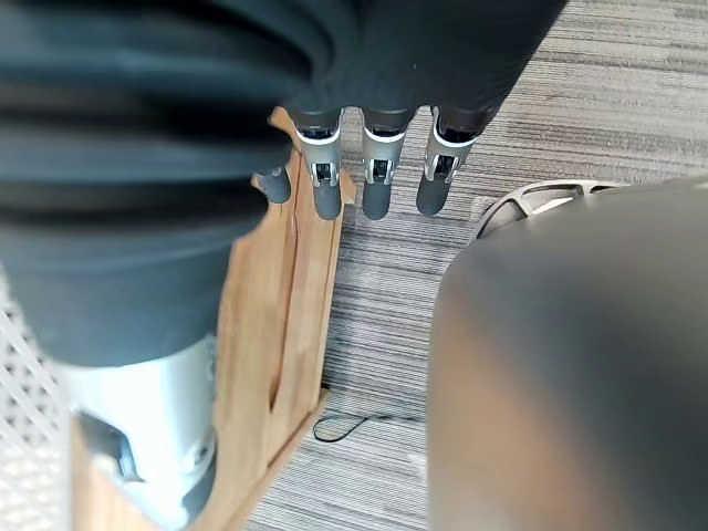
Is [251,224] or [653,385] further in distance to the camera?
[653,385]

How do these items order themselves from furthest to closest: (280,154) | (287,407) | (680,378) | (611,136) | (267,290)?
(611,136) > (287,407) > (267,290) > (680,378) > (280,154)

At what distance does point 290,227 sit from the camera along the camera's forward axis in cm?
39.2

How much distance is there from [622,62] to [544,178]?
222 mm

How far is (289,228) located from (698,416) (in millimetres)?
356

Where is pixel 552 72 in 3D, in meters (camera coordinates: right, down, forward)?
(0.358, -0.356, 0.573)

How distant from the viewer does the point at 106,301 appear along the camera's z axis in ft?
0.185

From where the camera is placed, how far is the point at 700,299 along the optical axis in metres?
0.101

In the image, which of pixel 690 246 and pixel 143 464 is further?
pixel 690 246

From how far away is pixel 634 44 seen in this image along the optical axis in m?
0.545

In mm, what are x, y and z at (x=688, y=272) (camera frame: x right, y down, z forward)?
(118, -2, 113)

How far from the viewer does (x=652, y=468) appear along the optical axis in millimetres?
83

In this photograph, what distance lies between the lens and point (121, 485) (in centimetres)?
8.0

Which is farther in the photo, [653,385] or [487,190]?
[487,190]

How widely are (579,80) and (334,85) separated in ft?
2.314

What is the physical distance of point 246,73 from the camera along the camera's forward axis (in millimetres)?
47

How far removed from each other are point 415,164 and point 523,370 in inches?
22.25

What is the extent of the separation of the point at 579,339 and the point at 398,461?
0.681 metres

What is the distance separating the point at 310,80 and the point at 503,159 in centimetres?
64.0

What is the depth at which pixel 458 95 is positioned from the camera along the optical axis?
0.253ft

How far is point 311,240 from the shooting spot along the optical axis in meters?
0.471

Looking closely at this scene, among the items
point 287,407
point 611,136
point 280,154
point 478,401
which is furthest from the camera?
point 611,136

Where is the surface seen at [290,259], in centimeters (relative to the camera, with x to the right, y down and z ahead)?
(-6.6, -2.3, 40.4)
